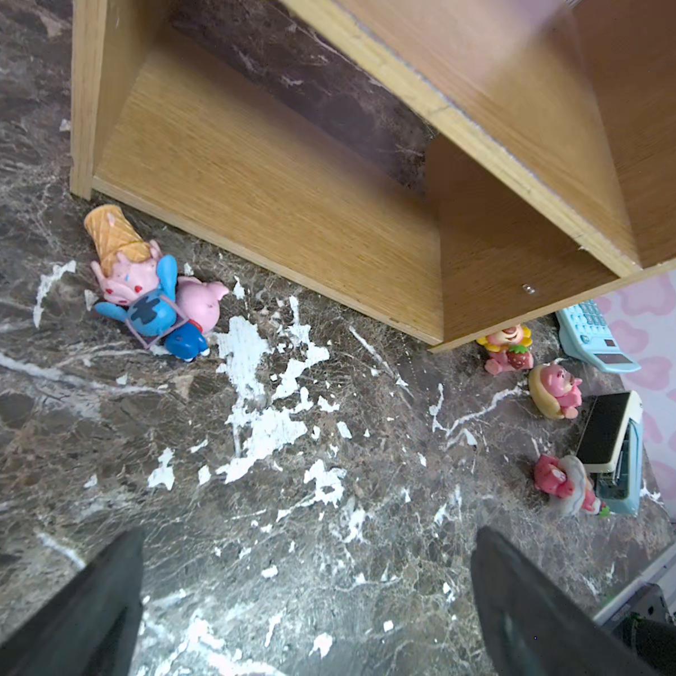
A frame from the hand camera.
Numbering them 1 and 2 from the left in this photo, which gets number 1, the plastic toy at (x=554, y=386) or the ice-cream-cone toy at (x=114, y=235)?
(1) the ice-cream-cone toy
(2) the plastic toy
1
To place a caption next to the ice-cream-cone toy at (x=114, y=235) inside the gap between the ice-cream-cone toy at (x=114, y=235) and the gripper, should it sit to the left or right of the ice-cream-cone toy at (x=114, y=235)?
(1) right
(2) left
1
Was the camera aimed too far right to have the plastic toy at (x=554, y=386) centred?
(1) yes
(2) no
2
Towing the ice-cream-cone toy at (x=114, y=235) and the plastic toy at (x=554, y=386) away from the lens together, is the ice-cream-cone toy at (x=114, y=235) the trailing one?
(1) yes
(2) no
1
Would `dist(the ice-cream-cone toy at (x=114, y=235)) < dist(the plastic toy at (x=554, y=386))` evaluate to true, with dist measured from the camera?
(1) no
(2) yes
2
